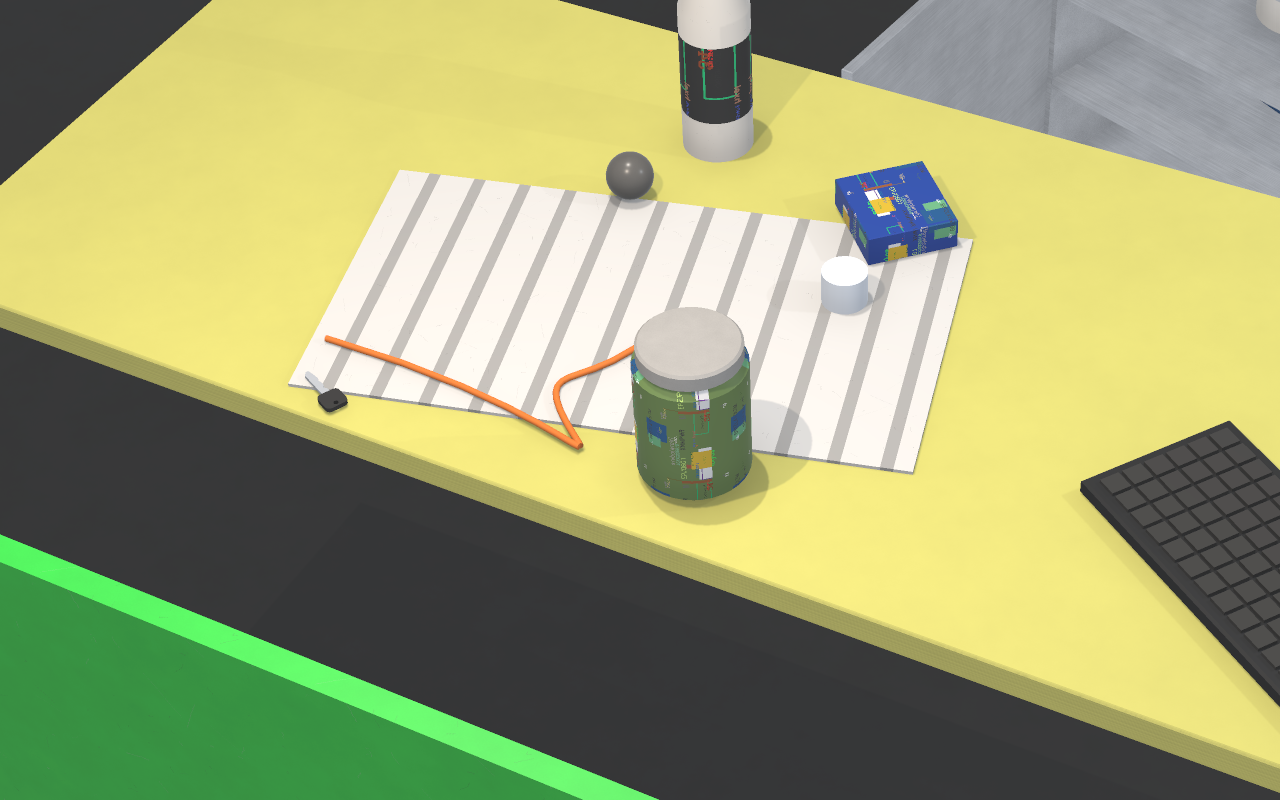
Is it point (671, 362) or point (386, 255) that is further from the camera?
point (386, 255)

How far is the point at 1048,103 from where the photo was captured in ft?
10.485

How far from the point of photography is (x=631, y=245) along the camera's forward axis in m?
2.143

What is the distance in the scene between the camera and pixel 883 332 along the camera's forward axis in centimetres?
204.9

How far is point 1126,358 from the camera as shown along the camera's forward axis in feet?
6.621

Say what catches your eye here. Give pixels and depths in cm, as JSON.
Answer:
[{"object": "box", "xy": [896, 213], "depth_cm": 211.4}]

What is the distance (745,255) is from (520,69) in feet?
1.097

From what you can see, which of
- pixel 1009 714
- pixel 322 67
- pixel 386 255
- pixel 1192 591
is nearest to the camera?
pixel 1192 591

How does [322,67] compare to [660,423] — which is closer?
[660,423]

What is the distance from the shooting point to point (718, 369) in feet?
6.050

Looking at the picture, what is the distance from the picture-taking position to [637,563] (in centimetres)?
317.9

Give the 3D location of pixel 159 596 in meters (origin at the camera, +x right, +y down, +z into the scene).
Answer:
(-0.577, 0.236, 3.176)

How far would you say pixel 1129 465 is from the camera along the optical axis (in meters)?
1.912

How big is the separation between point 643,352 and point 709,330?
51 mm

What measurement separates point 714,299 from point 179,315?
0.427 m

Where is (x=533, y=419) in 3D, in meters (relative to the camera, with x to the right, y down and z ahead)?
(-0.080, 0.015, 1.987)

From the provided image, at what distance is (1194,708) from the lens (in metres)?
1.759

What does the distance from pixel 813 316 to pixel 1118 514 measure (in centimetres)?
31.6
